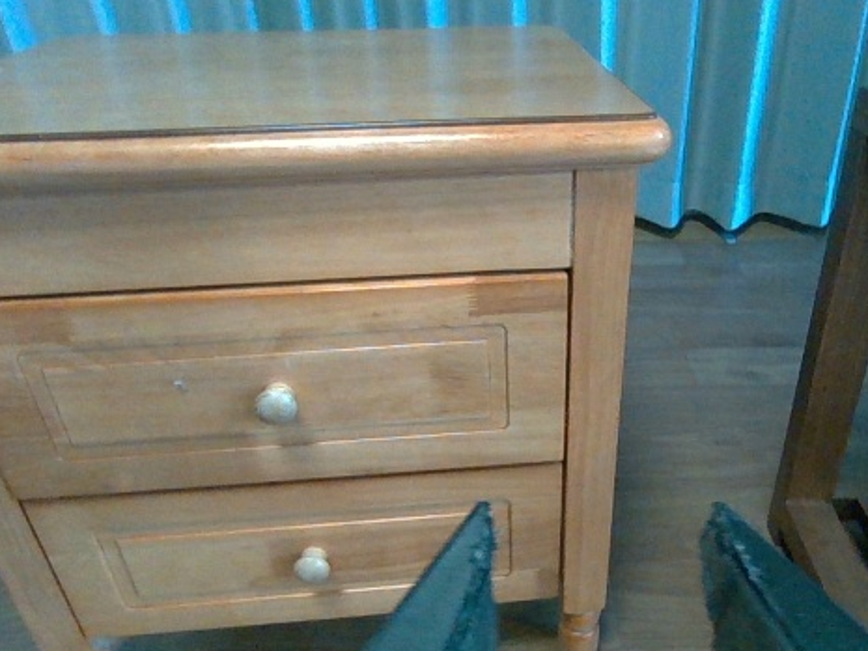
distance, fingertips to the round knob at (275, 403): 0.391m.
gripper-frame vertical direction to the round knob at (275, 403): Down.
